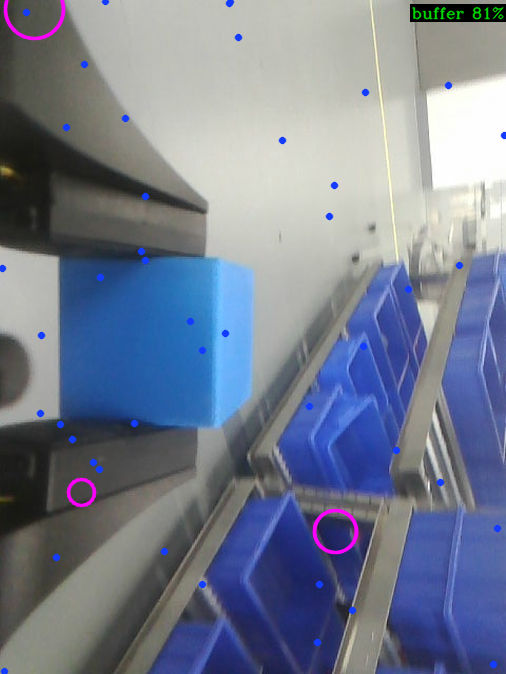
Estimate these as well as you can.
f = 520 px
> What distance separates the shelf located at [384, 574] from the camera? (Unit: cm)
~131.7 centimetres.
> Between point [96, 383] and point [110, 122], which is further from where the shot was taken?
Point [96, 383].
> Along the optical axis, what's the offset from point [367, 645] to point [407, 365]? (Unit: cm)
~157.7 centimetres.
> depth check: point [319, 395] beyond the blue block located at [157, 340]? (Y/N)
Y.
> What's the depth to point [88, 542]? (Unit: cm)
~8.3 centimetres.
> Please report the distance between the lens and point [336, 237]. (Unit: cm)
~294.0 centimetres.
